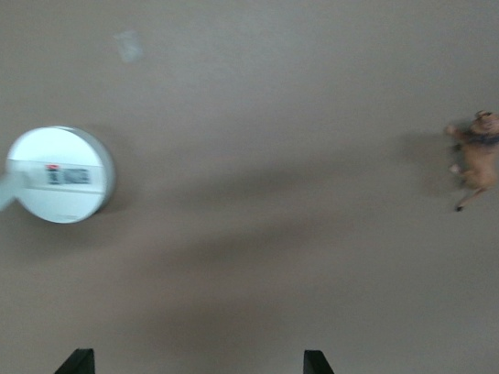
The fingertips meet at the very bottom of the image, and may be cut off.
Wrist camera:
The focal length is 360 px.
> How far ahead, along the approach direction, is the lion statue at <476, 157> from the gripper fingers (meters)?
Approximately 0.277 m
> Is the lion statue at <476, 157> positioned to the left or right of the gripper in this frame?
Right
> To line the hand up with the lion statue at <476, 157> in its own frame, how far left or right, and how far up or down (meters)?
0.320 m to the right; 0.120 m up
